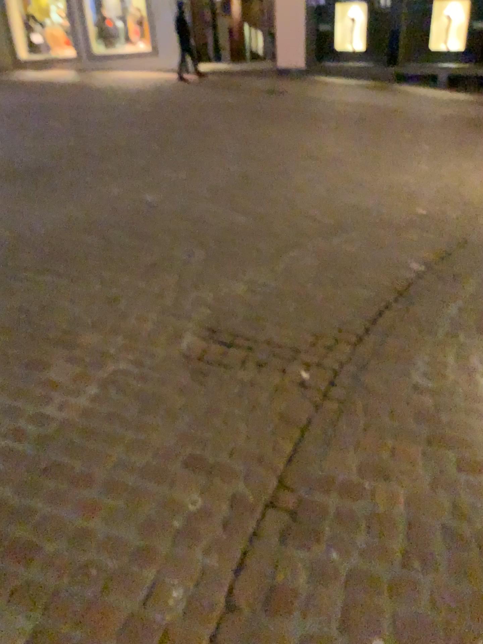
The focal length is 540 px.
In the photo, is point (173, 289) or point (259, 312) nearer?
point (259, 312)

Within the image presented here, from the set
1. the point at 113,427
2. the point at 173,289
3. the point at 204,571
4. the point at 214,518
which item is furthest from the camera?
the point at 173,289

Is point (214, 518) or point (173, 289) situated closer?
point (214, 518)

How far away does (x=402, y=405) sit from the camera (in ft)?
6.82

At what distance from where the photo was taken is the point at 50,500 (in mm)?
1611

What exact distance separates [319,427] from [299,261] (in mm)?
1743

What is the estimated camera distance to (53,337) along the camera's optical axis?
2508 millimetres

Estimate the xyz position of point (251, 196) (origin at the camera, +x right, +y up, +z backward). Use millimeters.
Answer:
(100, 1070, -4852)

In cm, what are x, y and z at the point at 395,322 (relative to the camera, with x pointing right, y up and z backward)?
(80, -4, -278)

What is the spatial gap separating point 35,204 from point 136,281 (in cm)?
191

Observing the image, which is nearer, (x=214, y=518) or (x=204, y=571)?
(x=204, y=571)

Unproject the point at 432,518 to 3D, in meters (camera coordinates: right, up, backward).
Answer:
(0.55, -0.58, -1.54)

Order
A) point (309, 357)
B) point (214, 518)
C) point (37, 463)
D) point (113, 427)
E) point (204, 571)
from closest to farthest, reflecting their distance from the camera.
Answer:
1. point (204, 571)
2. point (214, 518)
3. point (37, 463)
4. point (113, 427)
5. point (309, 357)

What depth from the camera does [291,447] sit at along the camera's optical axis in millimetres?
1858

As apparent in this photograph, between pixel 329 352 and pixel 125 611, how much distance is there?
1.48 metres

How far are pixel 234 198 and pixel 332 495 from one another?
3518 millimetres

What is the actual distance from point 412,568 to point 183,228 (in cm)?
306

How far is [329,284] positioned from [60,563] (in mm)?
2227

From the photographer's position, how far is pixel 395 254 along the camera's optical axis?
12.3 ft

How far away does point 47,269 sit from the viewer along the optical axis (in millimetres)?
3275

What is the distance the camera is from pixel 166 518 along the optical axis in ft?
5.11

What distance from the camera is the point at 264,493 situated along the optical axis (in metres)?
1.66

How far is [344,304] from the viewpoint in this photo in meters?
2.97
